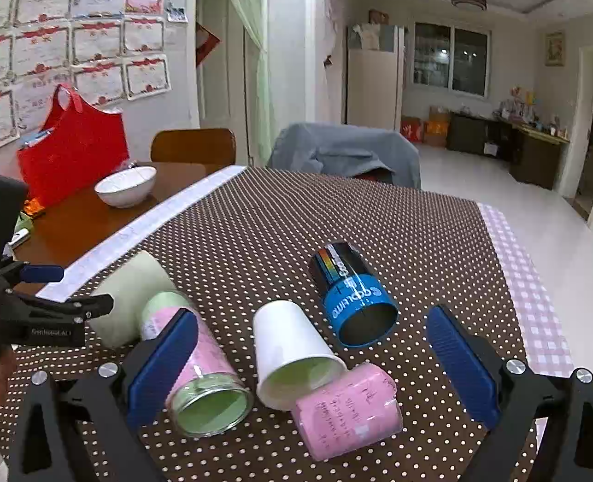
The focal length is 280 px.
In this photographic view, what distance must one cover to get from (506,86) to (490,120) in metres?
0.787

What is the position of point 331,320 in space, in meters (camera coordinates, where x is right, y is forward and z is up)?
(0.032, 0.263, -0.076)

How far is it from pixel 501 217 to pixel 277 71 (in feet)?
6.922

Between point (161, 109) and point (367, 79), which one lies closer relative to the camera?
point (161, 109)

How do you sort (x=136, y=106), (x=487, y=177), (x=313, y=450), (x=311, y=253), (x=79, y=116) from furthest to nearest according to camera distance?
(x=487, y=177) > (x=136, y=106) > (x=79, y=116) > (x=311, y=253) > (x=313, y=450)

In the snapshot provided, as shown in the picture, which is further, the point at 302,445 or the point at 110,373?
the point at 302,445

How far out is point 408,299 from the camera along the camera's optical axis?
0.327 metres

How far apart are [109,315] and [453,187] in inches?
116.77

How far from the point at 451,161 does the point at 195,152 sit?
3.508 m

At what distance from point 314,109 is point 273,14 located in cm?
92.9

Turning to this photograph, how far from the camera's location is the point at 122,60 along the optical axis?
2.908 ft

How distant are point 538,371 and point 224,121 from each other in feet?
8.265

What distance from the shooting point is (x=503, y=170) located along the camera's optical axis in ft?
10.408

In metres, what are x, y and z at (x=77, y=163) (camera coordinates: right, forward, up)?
(-0.710, 0.690, 0.239)

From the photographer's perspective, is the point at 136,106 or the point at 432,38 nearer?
the point at 136,106

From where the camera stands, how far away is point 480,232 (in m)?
0.446

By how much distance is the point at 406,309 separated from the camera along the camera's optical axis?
1.028 feet

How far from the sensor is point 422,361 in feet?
0.817

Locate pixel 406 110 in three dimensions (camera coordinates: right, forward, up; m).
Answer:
(1.850, 4.206, 2.213)

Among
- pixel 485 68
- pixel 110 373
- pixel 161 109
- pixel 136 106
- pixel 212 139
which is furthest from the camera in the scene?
pixel 485 68

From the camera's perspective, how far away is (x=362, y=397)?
0.166 m

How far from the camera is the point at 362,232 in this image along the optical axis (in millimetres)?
461

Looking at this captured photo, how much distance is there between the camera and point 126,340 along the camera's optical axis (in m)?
0.254
